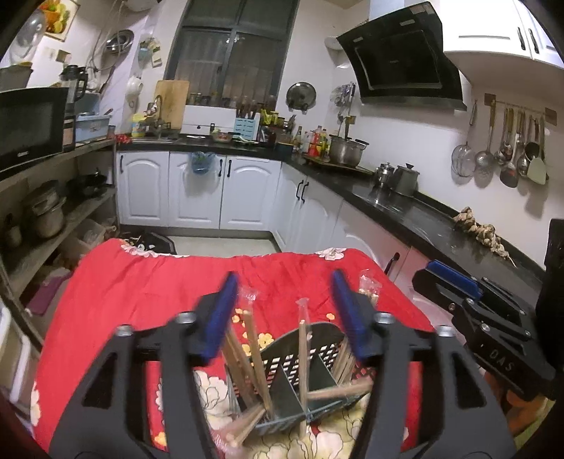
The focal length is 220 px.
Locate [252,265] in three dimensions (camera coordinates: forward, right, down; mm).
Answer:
(522, -72, 98)

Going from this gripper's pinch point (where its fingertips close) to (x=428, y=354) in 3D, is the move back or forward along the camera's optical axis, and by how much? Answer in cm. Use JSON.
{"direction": "back", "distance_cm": 7.3}

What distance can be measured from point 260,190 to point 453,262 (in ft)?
4.613

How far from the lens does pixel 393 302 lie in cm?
46.6

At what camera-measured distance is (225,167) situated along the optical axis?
1.468m

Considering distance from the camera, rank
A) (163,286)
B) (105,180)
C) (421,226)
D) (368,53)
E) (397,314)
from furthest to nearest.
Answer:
(105,180)
(368,53)
(421,226)
(397,314)
(163,286)

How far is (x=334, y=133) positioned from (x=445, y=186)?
1241 millimetres

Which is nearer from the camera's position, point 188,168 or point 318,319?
point 318,319

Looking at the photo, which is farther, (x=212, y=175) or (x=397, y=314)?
(x=212, y=175)

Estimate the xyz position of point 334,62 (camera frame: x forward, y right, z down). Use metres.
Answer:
(1.772, 0.552, -1.709)

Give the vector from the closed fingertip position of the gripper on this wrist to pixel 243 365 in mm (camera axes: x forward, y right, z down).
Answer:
(46, -37, 101)

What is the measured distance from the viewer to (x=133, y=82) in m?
1.187

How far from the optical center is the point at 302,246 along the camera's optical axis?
1.231 meters

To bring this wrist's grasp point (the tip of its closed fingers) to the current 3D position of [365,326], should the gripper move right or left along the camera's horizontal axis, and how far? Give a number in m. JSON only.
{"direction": "right", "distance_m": 0.032}

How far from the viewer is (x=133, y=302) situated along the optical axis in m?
0.323

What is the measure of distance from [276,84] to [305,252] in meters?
1.654

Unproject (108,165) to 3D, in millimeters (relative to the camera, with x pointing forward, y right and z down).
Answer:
(1141, -1241, -424)

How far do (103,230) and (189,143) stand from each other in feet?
2.799

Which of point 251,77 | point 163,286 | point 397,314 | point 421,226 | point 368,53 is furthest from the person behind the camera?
point 251,77

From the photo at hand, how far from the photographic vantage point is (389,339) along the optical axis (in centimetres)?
6.2

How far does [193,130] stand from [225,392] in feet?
6.617

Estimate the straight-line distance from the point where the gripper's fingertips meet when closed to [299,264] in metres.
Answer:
0.445

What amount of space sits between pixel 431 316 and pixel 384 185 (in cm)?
85.4

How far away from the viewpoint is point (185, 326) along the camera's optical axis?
7.1 centimetres

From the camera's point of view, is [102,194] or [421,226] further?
[102,194]

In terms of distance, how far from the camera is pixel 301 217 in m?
1.256

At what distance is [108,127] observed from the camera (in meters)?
1.006
